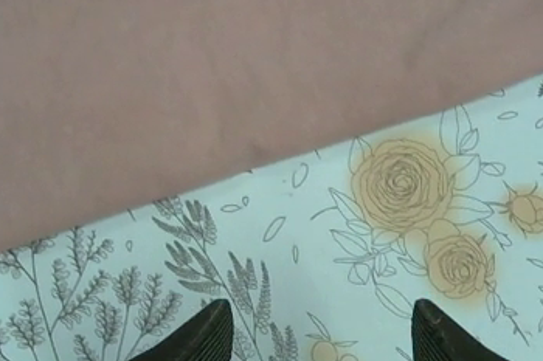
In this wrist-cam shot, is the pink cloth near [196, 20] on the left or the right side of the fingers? left
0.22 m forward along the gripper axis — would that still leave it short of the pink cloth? no
